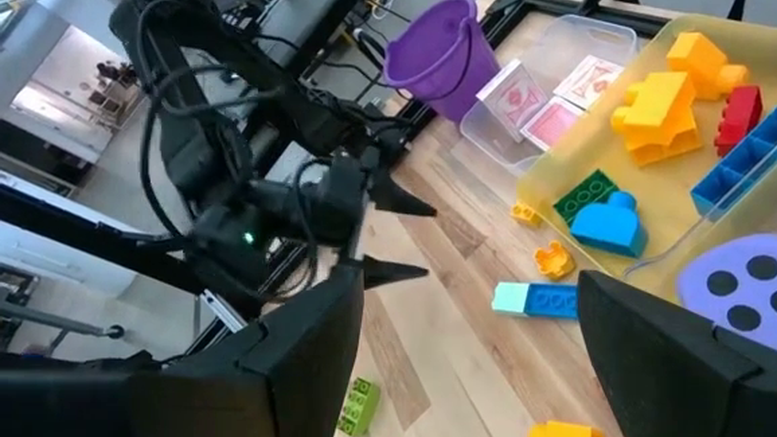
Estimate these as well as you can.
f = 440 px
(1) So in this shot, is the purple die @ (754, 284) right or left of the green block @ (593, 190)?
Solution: right
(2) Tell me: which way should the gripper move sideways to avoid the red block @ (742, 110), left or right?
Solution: left
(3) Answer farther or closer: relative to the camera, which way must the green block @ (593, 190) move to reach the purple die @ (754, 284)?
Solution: closer
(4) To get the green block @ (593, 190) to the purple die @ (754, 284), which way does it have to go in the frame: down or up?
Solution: down
